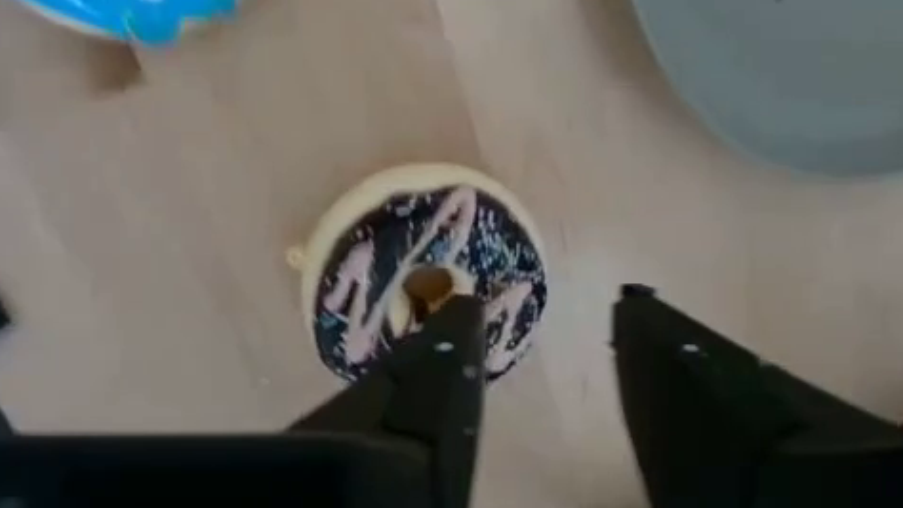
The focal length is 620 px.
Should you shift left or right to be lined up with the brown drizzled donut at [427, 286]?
It's left for the brown drizzled donut at [427, 286].
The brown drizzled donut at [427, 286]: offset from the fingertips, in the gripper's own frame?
You'd move 3.3 cm to the left, 5.1 cm down and 10.1 cm forward.
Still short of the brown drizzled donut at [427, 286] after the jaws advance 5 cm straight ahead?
yes
